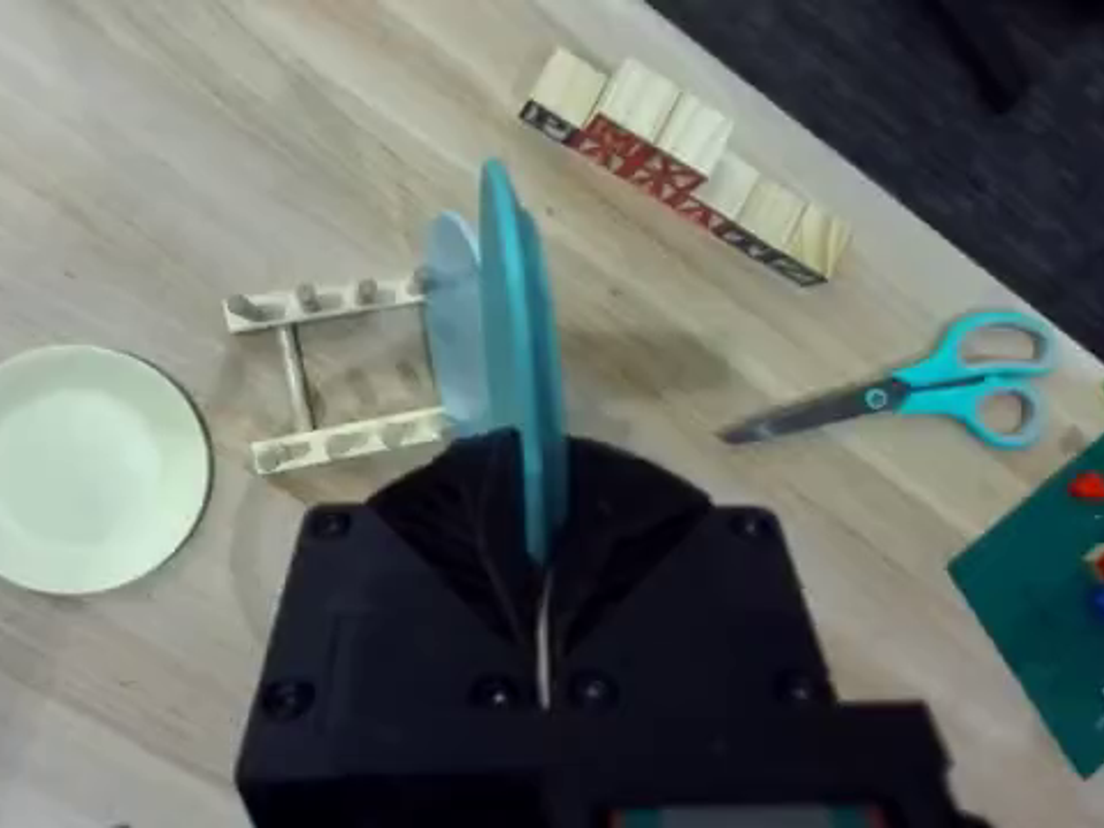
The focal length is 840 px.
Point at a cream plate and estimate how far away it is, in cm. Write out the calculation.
Location: (72, 449)
Endpoints: (73, 346), (73, 592)
Size in the image = 592 - 346 = 246 px
True size ≈ 11.3 cm
Depth = focal length · true size / size in the image = 840 · 11.3 / 246 = 38.6 cm
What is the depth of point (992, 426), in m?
0.488
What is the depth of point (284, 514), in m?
0.413
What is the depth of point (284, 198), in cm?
41.1
